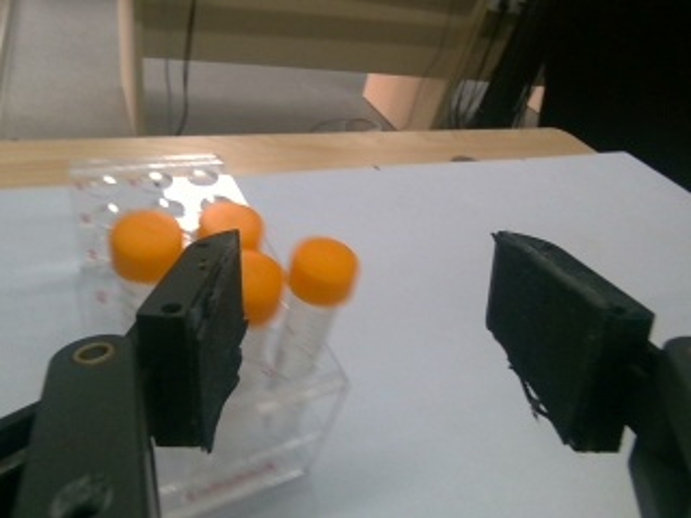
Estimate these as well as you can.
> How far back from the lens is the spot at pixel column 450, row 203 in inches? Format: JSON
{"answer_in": 16.8}
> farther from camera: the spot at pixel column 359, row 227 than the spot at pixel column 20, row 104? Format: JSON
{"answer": false}
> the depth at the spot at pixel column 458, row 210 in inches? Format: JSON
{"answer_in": 16.6}
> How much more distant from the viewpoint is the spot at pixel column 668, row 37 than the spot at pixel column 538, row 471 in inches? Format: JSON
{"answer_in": 34.1}
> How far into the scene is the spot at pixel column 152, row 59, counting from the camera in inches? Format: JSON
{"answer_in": 57.6}
